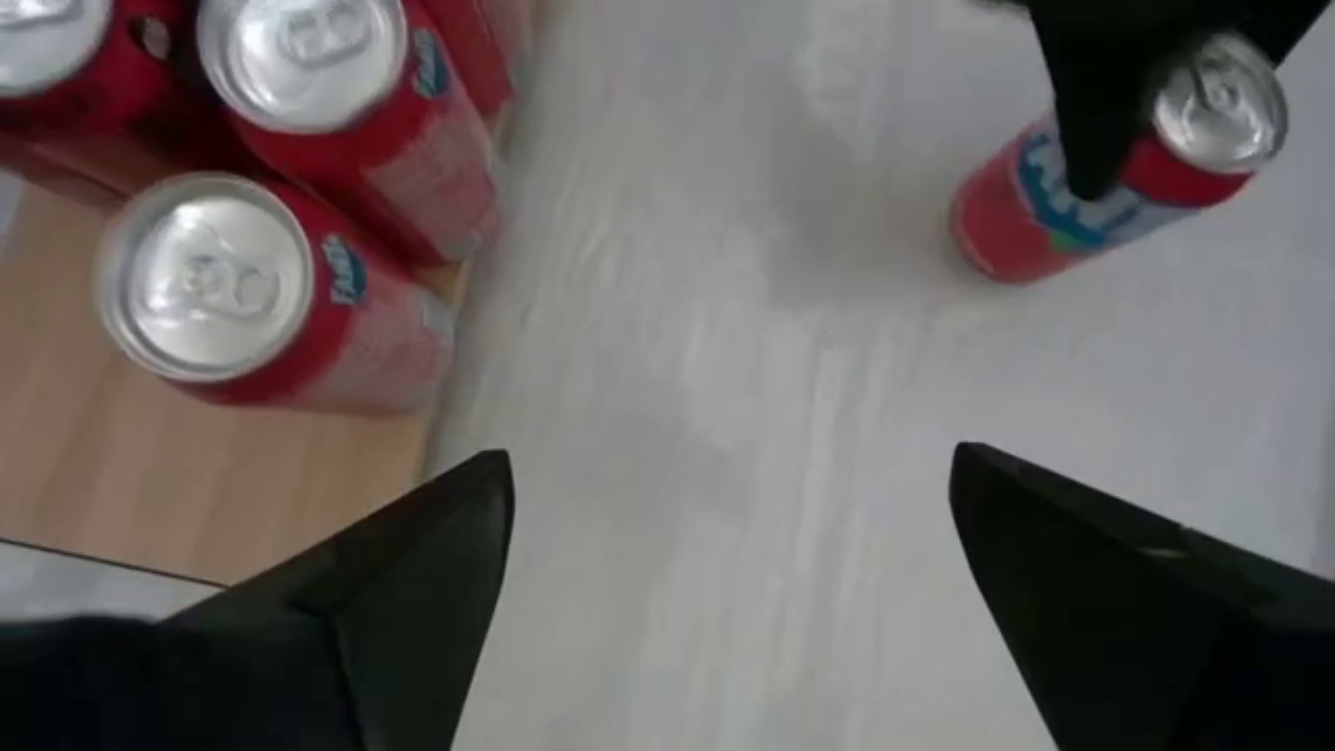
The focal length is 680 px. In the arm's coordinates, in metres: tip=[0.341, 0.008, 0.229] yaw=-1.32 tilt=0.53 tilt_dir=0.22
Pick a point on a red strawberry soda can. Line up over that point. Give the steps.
Red strawberry soda can: at (330, 74)
Spot straight below the gripper: (679, 493)
Gap right in the image ≈ -0.096 m
Gap up in the image ≈ 0.107 m
Image right, in the arm's axes = (cos(yaw), sin(yaw)) = (cos(-1.32), sin(-1.32)) = (0.248, -0.969)
Image up, in the arm's axes = (-sin(yaw), cos(yaw)) = (0.969, 0.248)
Move = gap right * image right + gap up * image up = -0.096 * (0.248, -0.969) + 0.107 * (0.969, 0.248) = (0.080, 0.120) m
Target = tip + move = (0.341, 0.008) + (0.080, 0.120) = (0.421, 0.128) m
Distance to move = sqrt(0.080^2 + 0.120^2) = 0.144 m
Lined up before the move (within 0.02 m)? 0.144 >= 0.02, so no
